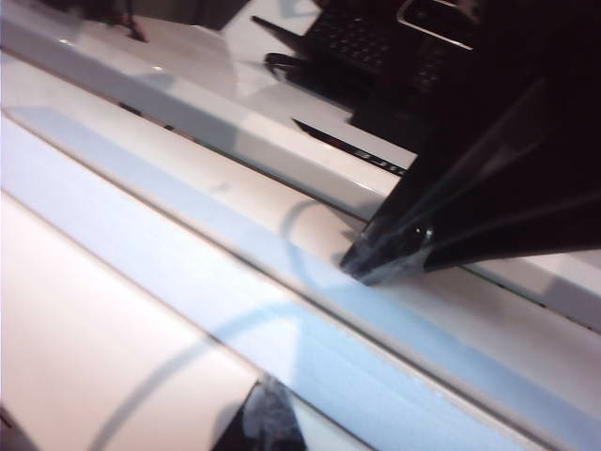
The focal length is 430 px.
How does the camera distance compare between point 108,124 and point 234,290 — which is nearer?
point 234,290

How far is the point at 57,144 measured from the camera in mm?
134

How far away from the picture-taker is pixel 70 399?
4.18 inches

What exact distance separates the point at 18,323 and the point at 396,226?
103 millimetres

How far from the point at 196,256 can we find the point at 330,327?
0.039m

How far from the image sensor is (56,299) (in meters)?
0.116

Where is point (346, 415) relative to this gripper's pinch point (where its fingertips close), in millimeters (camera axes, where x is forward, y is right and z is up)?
(-3, 18, -4)

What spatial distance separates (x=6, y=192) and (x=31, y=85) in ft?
0.140

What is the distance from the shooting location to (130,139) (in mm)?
137

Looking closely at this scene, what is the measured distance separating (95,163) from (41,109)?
0.035 meters

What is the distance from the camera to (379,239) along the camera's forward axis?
9.8 centimetres

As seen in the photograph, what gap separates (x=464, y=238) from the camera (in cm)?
8.6

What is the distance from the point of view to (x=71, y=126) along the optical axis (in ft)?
0.455

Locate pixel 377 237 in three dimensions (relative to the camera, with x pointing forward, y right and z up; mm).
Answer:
(99, 16, -3)

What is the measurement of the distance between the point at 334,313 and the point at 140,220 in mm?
59

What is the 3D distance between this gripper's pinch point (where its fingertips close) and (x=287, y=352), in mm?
9

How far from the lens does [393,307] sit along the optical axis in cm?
10.5

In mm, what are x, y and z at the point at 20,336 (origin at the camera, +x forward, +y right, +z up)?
(114, -76, -30)

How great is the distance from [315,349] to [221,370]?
0.079ft

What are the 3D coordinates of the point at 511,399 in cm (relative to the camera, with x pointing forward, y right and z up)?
(9.2, 4.4, -3.8)

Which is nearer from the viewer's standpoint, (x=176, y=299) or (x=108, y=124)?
(x=176, y=299)

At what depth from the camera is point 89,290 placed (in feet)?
0.381

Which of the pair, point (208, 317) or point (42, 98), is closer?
point (208, 317)

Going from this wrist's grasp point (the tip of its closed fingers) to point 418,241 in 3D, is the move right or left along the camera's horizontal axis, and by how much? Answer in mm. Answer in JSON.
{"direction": "right", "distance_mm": 33}
